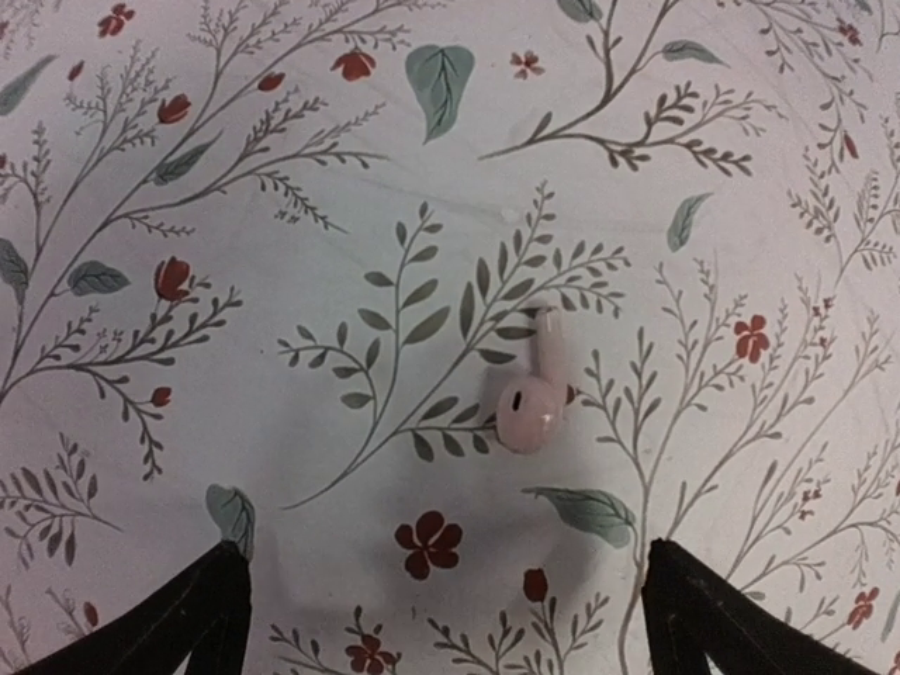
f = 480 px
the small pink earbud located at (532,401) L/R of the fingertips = right
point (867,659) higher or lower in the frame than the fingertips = lower
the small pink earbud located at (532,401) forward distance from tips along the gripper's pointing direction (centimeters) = 2.3
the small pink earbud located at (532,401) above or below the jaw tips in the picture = above
